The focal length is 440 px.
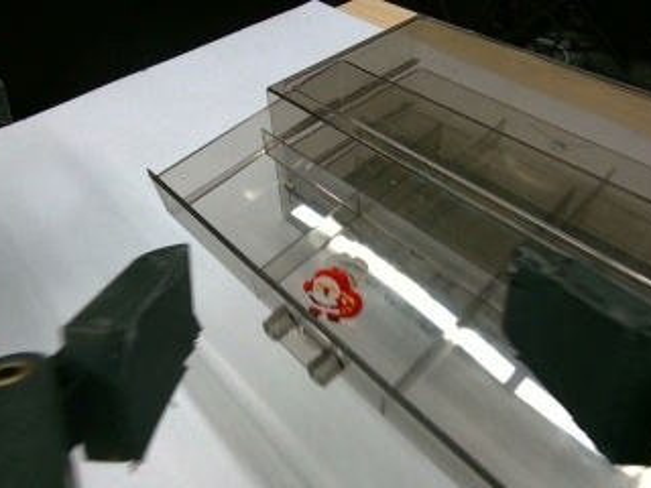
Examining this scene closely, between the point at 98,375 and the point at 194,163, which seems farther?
the point at 194,163

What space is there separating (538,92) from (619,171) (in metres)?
0.065

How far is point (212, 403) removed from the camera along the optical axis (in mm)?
234

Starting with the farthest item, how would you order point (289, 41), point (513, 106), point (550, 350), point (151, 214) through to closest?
point (289, 41), point (151, 214), point (513, 106), point (550, 350)

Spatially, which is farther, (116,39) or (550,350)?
(116,39)

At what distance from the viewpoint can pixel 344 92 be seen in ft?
0.888

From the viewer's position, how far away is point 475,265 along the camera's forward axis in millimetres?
191

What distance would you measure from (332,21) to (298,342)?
0.476 m

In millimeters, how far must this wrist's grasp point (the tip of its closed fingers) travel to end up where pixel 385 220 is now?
105

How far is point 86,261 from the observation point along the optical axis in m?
0.299

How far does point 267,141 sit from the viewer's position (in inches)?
9.63

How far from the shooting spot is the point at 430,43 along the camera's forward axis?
300 millimetres

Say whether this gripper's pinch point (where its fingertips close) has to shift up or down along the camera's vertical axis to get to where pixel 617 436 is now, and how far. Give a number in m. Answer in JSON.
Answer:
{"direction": "down", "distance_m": 0.023}

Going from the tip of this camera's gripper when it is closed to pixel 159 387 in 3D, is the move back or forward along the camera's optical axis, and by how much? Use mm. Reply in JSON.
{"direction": "back", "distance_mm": 39}

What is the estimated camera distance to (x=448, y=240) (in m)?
0.198

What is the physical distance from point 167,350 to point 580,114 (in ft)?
0.873

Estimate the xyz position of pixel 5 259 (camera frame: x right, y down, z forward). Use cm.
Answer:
(-22.5, 1.1, 30.1)

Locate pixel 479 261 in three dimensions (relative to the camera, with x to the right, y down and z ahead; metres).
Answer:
(0.065, 0.007, 0.191)

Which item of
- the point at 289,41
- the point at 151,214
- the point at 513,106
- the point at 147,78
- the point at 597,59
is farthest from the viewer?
the point at 597,59

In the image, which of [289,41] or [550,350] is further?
[289,41]

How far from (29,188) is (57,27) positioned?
0.783 ft

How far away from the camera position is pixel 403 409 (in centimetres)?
13.6

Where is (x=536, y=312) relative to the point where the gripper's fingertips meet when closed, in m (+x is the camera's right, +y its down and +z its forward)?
(0.035, 0.006, -0.028)

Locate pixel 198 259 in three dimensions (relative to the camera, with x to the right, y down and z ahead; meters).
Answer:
(-0.087, 0.010, 0.298)

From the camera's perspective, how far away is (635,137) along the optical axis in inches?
9.42

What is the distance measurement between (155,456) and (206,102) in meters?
0.321

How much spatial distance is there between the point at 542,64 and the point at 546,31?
1747 millimetres
